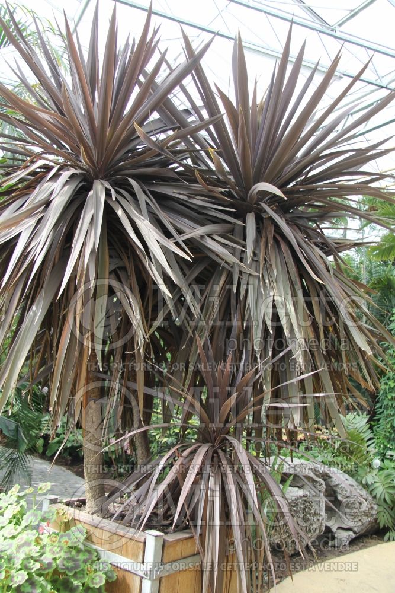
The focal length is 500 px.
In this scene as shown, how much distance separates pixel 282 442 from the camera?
162cm

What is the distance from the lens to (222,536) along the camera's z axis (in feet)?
4.93

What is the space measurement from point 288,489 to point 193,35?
5.60 meters

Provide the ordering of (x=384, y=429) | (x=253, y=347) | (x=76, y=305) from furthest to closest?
(x=384, y=429) → (x=253, y=347) → (x=76, y=305)

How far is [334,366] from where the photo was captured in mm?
1957

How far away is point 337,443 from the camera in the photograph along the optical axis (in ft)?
13.5

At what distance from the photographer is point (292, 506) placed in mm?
3096

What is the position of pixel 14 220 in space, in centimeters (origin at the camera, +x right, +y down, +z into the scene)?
(-56, -23, 153)

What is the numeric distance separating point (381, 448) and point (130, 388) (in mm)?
3349

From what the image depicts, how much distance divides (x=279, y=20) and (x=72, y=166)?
5.37 m

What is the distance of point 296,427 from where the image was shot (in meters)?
1.73

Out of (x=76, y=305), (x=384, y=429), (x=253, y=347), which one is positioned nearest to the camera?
(x=76, y=305)

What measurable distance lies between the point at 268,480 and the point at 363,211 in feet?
3.91

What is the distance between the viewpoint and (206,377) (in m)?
1.65

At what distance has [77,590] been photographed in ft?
5.00

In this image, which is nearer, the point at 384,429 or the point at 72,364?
the point at 72,364

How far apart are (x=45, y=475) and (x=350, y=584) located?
7.58ft

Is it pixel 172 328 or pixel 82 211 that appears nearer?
pixel 82 211

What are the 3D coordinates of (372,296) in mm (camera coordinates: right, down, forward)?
(2121, -4, 6023)

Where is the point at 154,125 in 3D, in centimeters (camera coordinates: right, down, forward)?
(-17, -69, 199)

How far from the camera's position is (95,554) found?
63.9 inches

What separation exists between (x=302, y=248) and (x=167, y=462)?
92cm

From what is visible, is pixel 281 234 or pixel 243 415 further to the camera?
pixel 281 234
